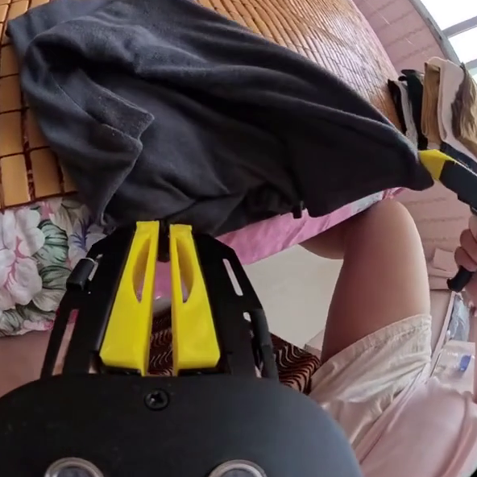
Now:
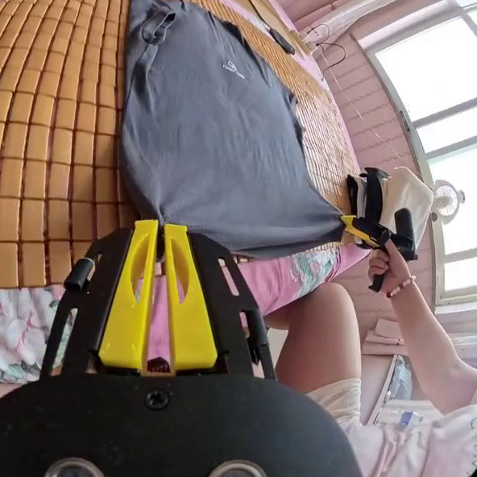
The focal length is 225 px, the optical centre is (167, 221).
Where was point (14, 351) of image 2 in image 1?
[4, 290]
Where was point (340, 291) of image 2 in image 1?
[400, 209]
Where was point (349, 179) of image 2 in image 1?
[390, 83]
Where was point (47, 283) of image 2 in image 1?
[32, 200]
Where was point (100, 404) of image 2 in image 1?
on the gripper
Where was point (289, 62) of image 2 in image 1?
out of view
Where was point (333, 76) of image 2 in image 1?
out of view
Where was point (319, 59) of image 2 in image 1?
out of view
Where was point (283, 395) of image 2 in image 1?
on the gripper
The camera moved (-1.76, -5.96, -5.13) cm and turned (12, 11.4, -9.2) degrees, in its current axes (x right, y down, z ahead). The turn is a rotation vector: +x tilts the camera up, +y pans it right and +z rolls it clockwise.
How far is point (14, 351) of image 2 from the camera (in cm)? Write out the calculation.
In image 1: (4, 290)
Lens distortion: too large to triangulate
Depth ≈ 15.1 cm
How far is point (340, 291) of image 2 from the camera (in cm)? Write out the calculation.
In image 1: (400, 209)
Lens distortion: too large to triangulate
Depth ≈ 44.7 cm
